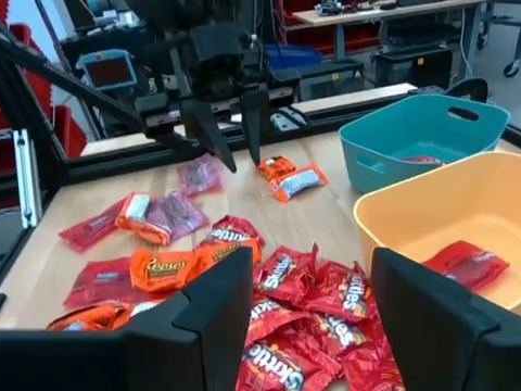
1. In the tool frame, what's the up-or-down component of the offset to the reddish packet at (470, 265) from the tool axis?
down: 12.3 centimetres
2. If we only count the gripper's forward direction, how far is the orange candy packet at (160, 269) from the fingertips?
22.7 centimetres
3. Relative to where the hand is now, is the reddish packet at (470, 265) left or right?
right
4. Tell me the along-axis distance from the gripper's tips to the orange bin at (497, 201).
26.6 centimetres
5. lateral delta fingertips to the orange bin at (497, 201)
right: 22.9 centimetres
6. Gripper needs to face the orange candy packet at (160, 269). What's the shift across and up/down?
left: 13.9 centimetres, down: 14.8 centimetres
7. Would the hand remain short of the reddish packet at (470, 265) following a 8.4 centimetres forward move along its axis?
yes
